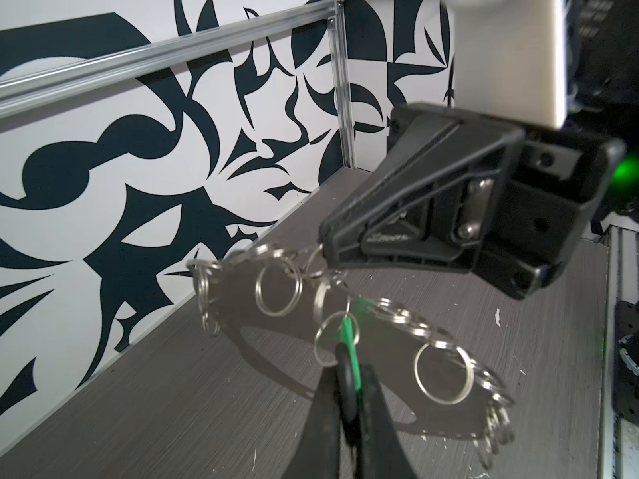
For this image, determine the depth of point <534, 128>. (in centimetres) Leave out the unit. 10.6
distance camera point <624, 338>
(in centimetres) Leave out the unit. 38.0
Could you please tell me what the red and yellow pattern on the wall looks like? The pattern is black and white.
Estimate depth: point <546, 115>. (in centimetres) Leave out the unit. 10.1
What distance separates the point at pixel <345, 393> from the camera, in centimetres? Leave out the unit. 7.7
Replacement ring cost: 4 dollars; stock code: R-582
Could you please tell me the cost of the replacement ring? The replacement ring costs 4 dollars.
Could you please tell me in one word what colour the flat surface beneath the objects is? Grey
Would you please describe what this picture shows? A black robotic gripper and a second dark gripper at the bottom are by an item edged with shiny metal rings, above a grey surface with a patterned wall behind.
